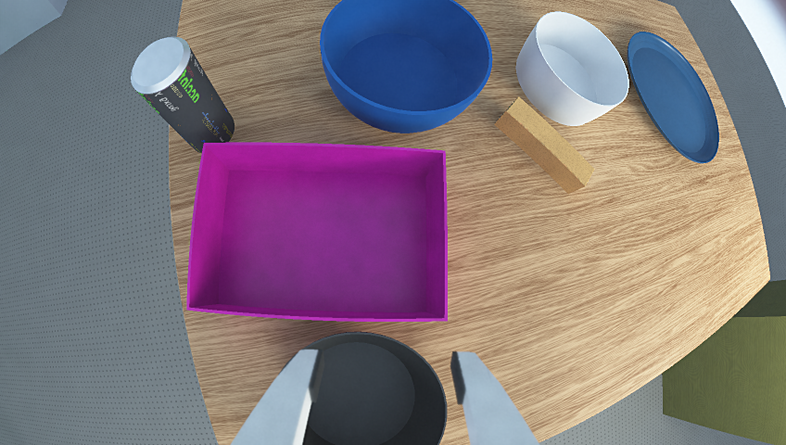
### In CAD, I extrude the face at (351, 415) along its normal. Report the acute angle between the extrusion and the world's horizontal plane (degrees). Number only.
90

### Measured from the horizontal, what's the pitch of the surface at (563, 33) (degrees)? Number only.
85

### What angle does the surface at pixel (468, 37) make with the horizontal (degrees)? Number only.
84

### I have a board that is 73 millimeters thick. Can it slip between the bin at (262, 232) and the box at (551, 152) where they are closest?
Yep

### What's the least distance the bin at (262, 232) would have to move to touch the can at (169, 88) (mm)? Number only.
21

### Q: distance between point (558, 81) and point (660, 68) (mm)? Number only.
337

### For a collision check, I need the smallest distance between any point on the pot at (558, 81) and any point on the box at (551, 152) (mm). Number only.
32

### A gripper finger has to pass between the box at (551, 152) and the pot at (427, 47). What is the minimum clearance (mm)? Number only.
38

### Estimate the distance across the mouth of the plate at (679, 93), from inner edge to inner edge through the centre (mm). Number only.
245

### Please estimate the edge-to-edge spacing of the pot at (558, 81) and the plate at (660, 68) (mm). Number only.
71

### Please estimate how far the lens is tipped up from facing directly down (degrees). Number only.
13

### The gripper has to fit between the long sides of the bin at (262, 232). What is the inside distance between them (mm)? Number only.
132

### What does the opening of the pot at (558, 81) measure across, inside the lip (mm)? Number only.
135

